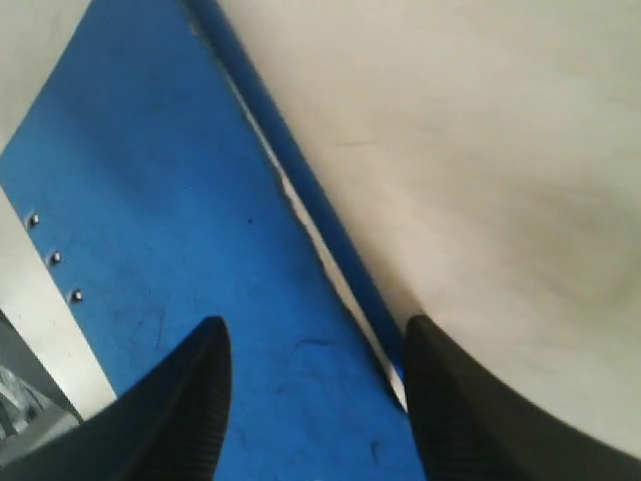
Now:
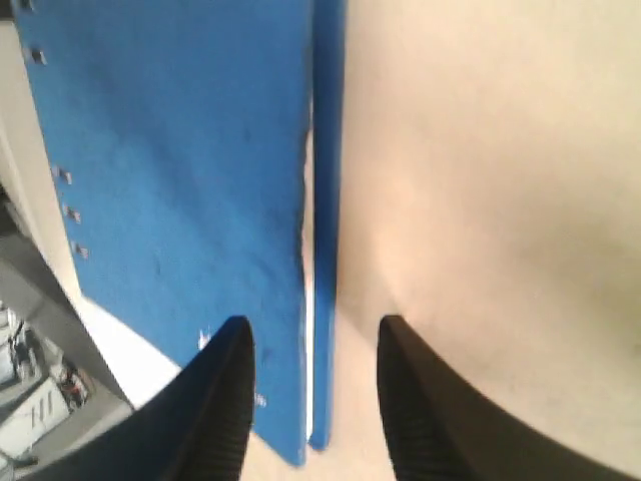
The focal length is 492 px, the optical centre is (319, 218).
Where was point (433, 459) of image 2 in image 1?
on the gripper
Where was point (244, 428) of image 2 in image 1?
on the gripper
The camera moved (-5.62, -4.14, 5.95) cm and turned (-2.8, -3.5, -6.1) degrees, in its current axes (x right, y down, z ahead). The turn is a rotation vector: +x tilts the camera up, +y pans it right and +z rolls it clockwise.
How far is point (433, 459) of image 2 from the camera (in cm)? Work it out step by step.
In image 1: it moves with the camera, so can't triangulate
Depth by eye ≈ 7.4 cm
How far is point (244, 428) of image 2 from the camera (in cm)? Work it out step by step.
In image 1: it moves with the camera, so can't triangulate
Depth by eye ≈ 10.7 cm
